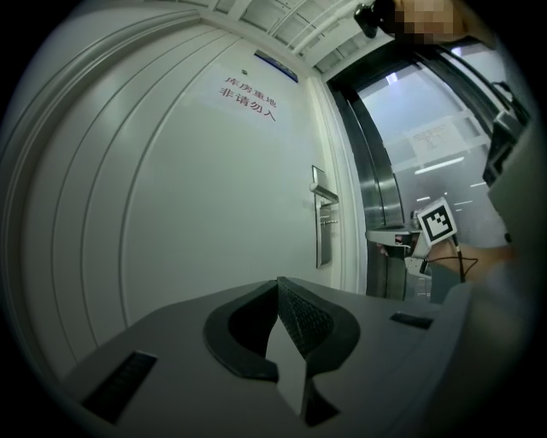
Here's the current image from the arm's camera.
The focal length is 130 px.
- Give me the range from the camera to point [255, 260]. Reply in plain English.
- Estimated at 24.8 cm.
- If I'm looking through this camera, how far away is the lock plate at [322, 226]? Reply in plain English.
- It's roughly 38.4 cm from the lens.
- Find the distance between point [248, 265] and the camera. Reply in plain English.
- Estimated at 23.7 cm.
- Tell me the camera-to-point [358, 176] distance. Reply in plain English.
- Close to 64.5 cm.
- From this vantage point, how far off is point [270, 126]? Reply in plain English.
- It's roughly 33.7 cm from the lens.
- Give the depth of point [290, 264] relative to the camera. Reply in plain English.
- 29.8 cm from the camera.
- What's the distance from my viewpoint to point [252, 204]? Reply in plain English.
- It's roughly 26.5 cm from the lens.
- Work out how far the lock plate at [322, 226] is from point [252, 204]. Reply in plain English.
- Somewhere around 23.4 cm.
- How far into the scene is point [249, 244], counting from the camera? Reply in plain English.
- Looks like 24.6 cm.
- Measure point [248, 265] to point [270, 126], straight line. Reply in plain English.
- About 38.0 cm, straight-line.
